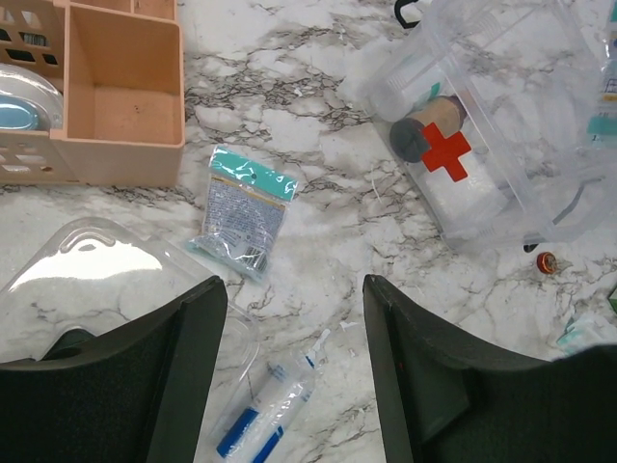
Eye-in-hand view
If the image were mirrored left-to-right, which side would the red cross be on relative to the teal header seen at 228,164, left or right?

left

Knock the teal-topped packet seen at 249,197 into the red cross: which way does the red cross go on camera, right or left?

right

